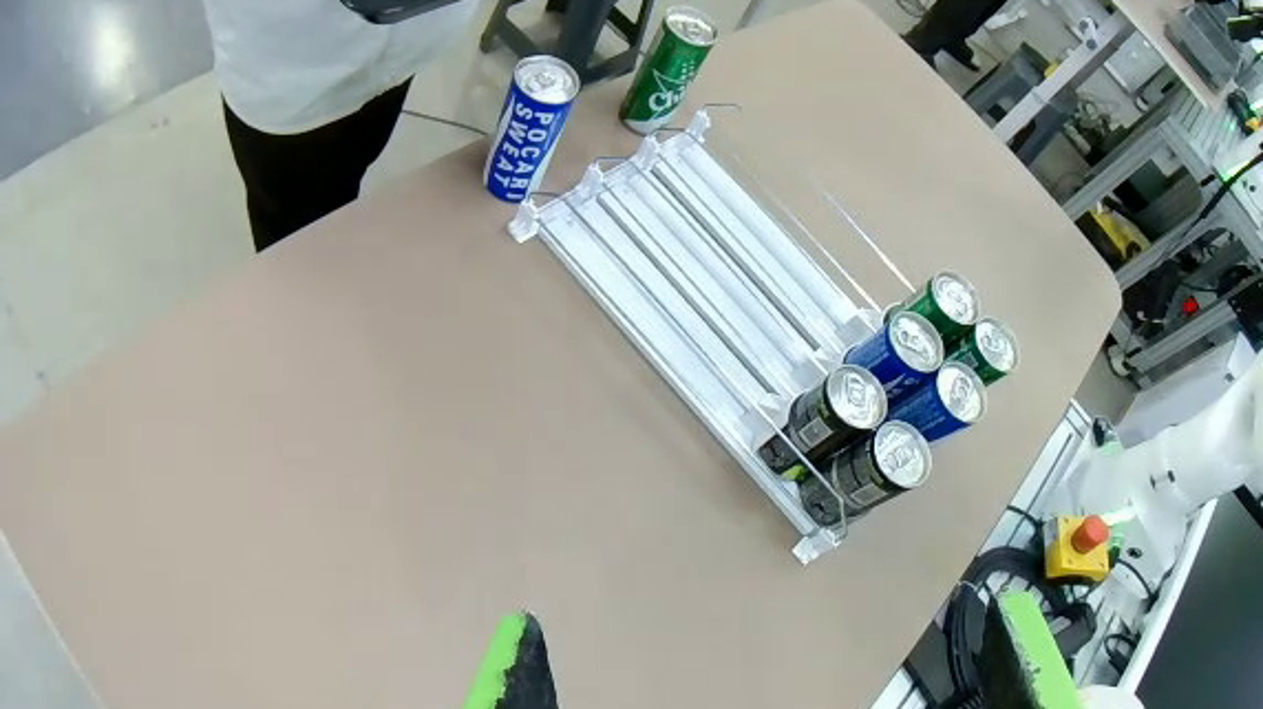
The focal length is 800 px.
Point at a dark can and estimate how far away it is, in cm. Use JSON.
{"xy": [846, 407], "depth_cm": 57.2}
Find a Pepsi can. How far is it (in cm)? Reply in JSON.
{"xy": [899, 354], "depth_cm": 59.4}
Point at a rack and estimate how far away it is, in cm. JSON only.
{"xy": [698, 263], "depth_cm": 71.9}
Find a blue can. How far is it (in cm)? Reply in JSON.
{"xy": [542, 89], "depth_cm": 57.1}
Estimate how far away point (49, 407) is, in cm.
44.5
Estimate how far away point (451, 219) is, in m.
0.642
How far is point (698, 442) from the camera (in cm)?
65.4
